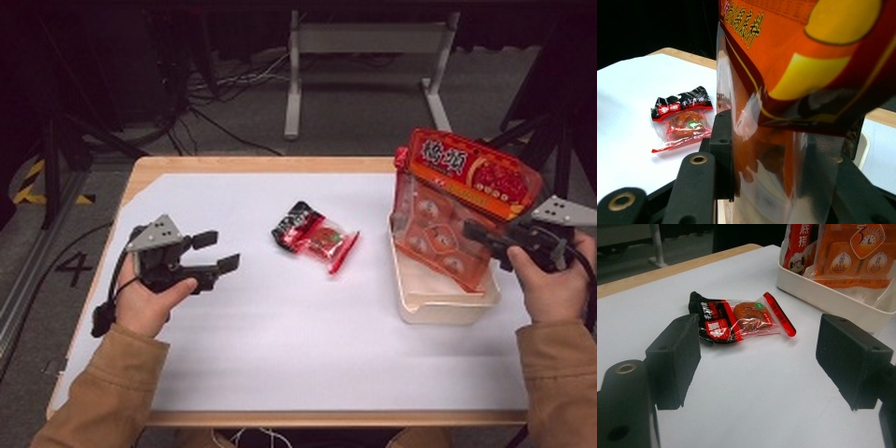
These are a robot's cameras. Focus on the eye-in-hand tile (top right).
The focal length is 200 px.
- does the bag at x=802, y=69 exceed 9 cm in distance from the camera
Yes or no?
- No.
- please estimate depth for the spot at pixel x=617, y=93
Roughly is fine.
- 47 cm.
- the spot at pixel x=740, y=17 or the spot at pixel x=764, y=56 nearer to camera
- The spot at pixel x=764, y=56.
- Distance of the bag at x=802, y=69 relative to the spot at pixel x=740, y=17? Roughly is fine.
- 5 cm.
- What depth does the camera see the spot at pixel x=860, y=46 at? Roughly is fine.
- 3 cm.
